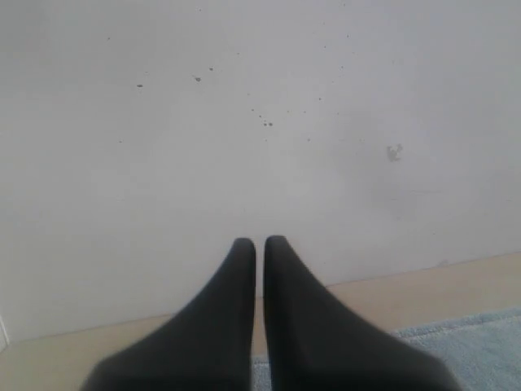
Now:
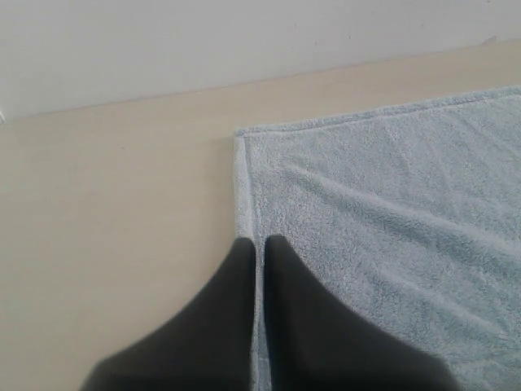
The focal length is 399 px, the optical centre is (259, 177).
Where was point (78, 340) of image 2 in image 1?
out of view
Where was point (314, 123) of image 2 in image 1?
hidden
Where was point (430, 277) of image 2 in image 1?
out of view
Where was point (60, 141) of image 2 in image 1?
[62, 371]
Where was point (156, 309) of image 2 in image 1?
out of view
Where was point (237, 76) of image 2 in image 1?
hidden
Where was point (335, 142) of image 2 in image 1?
hidden
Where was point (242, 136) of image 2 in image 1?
hidden
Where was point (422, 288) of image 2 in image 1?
out of view
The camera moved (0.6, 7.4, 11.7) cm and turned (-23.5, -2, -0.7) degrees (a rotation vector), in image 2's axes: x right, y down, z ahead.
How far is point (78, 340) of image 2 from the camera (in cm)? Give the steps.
In image 1: out of view, so can't triangulate
Depth ≈ 31.9 cm
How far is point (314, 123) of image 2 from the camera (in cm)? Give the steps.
In image 1: hidden, so can't triangulate
Depth ≈ 52.5 cm
